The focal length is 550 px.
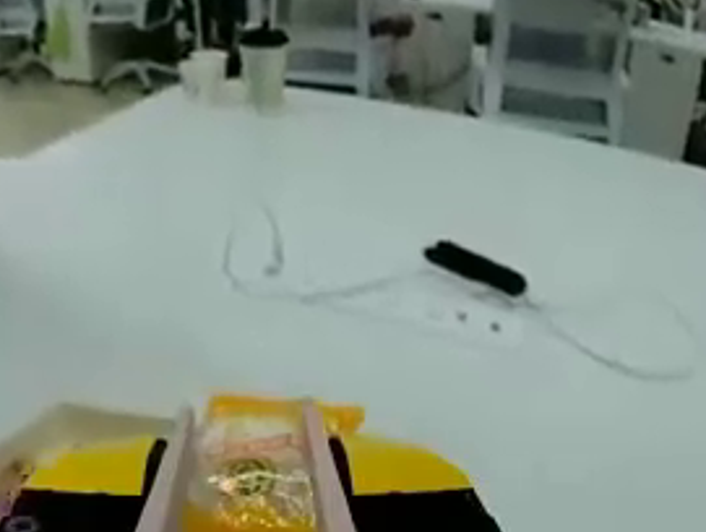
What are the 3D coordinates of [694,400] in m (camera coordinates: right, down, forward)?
(0.320, 0.134, 0.433)

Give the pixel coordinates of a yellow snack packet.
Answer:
(256,491)

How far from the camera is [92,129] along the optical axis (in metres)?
0.857

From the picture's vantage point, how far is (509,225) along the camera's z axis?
0.674m

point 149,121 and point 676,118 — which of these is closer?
point 149,121

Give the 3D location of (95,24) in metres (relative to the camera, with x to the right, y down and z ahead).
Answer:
(-1.755, -1.654, 3.249)

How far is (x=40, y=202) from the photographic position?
2.091ft

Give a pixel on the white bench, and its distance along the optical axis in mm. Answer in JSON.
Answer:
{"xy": [660, 423], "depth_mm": 412}

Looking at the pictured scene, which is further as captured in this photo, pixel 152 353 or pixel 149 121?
pixel 149 121

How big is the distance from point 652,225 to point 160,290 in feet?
2.099

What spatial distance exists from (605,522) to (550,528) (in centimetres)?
4.4

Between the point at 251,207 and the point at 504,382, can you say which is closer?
the point at 504,382

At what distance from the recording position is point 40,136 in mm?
2721

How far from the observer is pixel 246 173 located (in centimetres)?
74.9

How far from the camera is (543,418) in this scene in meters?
0.422

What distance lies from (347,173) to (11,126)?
3.041 metres

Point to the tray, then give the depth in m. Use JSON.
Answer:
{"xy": [1, 478], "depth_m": 0.298}

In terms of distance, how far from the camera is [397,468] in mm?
97

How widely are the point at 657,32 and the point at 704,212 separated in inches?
91.90

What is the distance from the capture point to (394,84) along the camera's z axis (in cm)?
233.0
